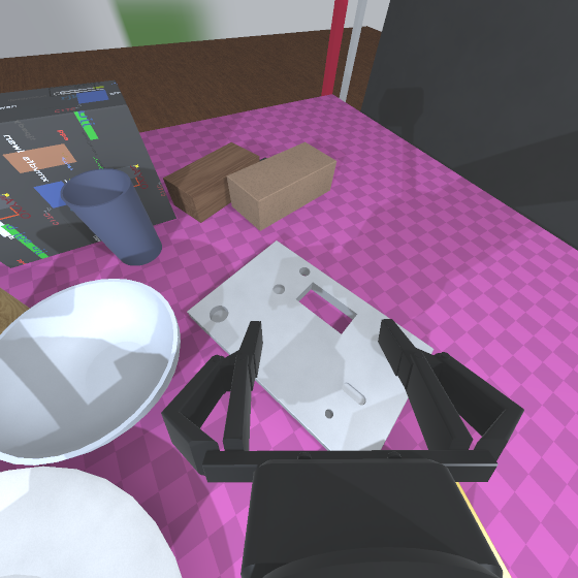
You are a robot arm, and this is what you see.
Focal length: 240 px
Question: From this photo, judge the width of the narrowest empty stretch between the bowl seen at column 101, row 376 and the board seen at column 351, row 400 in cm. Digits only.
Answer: 2

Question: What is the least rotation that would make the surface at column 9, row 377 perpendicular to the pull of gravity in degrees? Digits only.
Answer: 71

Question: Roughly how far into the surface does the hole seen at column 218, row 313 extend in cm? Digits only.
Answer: 1

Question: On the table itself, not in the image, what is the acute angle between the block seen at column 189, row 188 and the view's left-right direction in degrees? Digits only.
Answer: 53

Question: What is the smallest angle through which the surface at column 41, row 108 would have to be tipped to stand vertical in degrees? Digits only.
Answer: 90

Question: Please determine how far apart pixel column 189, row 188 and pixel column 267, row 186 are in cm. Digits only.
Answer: 9

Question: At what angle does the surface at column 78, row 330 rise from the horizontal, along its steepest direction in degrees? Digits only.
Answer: 48

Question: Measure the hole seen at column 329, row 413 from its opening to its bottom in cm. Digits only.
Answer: 1

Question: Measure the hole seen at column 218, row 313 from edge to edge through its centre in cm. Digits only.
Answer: 2

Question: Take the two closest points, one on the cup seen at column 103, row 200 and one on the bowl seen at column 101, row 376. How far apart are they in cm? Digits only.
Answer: 5

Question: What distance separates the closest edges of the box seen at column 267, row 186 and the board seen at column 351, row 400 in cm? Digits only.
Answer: 4

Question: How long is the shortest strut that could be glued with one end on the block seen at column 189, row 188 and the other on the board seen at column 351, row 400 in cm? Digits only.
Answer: 10

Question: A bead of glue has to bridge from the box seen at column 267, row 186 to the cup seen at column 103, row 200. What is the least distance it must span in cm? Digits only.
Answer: 10

